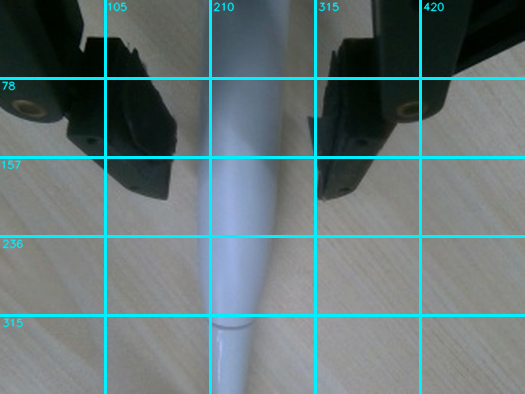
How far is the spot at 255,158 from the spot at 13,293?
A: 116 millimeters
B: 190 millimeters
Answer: A
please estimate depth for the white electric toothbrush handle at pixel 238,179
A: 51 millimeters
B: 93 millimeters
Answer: B
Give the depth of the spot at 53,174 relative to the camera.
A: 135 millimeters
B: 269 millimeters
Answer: A
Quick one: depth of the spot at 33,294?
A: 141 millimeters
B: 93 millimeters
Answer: A
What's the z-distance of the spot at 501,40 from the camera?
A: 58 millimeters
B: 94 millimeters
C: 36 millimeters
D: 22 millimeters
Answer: A
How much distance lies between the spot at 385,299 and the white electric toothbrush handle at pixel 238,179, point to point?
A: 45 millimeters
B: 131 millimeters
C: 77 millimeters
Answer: C
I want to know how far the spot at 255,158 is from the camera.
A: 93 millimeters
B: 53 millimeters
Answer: A
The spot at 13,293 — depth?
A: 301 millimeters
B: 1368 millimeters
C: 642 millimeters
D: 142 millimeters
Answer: D
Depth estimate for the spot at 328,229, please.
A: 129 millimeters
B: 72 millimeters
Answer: A
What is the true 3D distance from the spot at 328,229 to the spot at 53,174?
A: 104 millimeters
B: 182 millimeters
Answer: A
